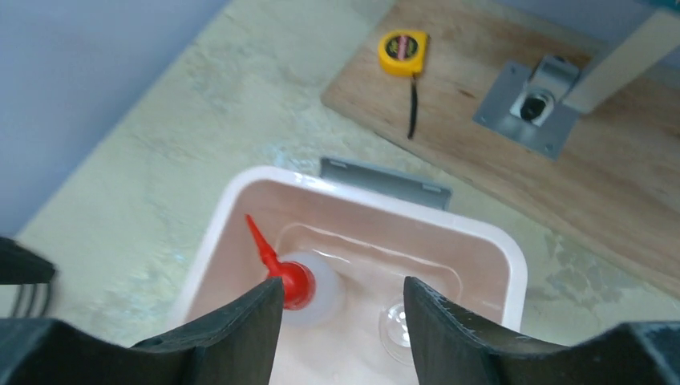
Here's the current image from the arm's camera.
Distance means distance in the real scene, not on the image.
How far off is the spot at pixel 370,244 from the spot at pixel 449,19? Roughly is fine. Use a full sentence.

The distance from the spot at pixel 449,19 to the spot at pixel 370,244 is 31 cm.

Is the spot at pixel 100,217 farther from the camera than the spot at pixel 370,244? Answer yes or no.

Yes

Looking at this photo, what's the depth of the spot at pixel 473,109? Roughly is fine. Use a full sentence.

Judging by eye, the spot at pixel 473,109 is 40 cm from the camera.

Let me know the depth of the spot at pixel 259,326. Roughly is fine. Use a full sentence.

The camera sees the spot at pixel 259,326 at a depth of 11 cm.

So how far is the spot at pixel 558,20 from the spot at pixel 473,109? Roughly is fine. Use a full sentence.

Between the spot at pixel 558,20 and the spot at pixel 473,109, the distance is 17 cm.

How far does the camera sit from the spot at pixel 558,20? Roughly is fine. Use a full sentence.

From where the picture was taken, the spot at pixel 558,20 is about 43 cm away.

